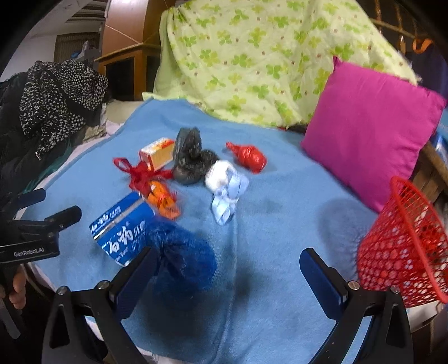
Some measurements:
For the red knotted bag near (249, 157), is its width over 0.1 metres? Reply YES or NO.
NO
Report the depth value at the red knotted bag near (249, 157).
0.386 metres
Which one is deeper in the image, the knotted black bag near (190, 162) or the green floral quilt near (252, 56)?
the green floral quilt
